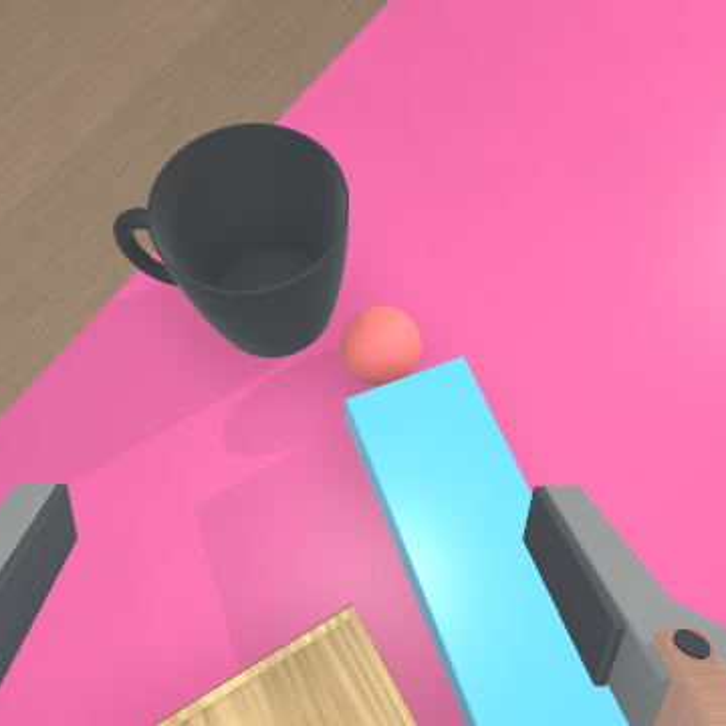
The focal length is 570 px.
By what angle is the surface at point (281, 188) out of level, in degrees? 85°
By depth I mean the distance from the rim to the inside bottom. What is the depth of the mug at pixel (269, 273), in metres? 0.09 m
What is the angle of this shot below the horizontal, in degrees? 70°
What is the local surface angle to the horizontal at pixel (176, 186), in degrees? 89°
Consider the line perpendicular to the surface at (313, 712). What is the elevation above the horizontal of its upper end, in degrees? 90°
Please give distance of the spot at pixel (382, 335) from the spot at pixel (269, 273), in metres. 0.10 m
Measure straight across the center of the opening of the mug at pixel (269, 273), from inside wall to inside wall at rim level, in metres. 0.09 m
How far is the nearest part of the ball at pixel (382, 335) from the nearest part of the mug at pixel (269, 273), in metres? 0.01 m
